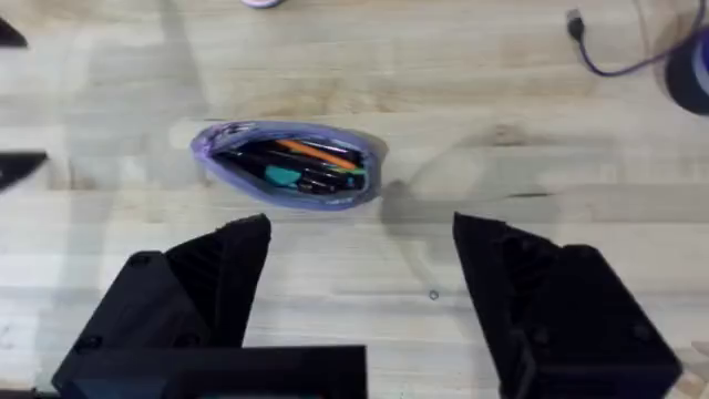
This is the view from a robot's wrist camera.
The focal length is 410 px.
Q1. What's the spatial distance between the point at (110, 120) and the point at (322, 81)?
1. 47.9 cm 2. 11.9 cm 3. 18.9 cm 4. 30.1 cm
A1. 4

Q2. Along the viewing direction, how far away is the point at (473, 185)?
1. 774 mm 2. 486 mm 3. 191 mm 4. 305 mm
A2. 2

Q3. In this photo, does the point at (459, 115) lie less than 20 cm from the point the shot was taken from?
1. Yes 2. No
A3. 2

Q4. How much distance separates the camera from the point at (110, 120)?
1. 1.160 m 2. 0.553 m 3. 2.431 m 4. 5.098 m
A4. 2

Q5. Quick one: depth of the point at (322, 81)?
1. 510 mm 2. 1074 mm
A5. 1

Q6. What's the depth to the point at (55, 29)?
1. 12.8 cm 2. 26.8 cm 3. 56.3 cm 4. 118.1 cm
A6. 3

